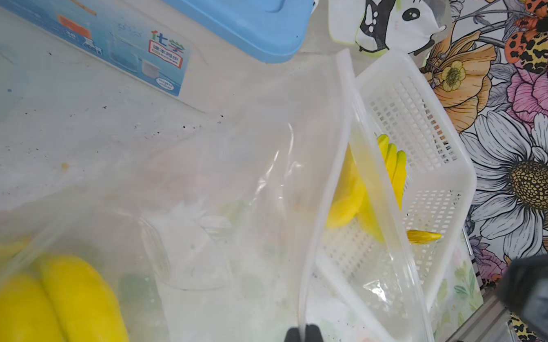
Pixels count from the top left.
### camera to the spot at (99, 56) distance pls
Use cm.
32.2 centimetres.

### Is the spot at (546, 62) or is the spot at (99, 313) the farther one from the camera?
The spot at (546, 62).

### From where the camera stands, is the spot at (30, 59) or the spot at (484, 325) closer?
The spot at (30, 59).

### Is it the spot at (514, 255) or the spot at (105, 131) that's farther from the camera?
The spot at (514, 255).

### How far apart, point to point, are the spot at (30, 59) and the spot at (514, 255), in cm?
88.1 centimetres.

